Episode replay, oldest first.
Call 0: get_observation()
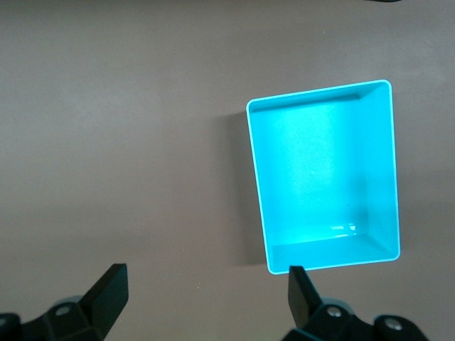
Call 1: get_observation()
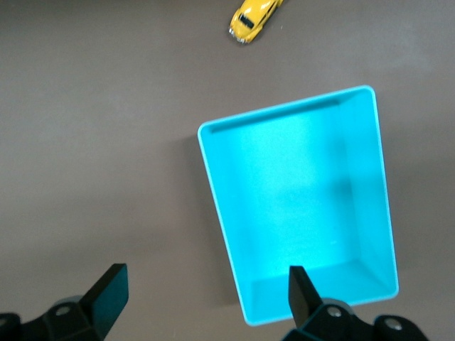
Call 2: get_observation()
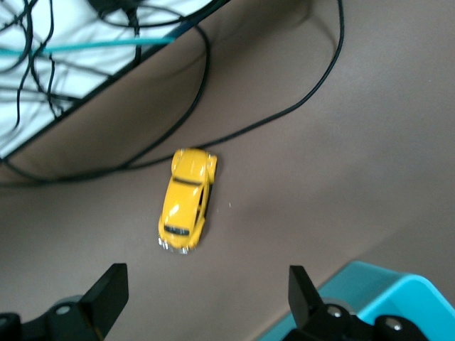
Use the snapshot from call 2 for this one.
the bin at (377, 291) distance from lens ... 8.3 inches
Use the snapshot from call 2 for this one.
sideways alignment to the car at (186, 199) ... left 1.3 inches
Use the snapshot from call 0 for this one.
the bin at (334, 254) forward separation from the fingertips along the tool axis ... 13.9 inches
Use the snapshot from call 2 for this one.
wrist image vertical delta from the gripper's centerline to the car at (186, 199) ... up 0.7 inches
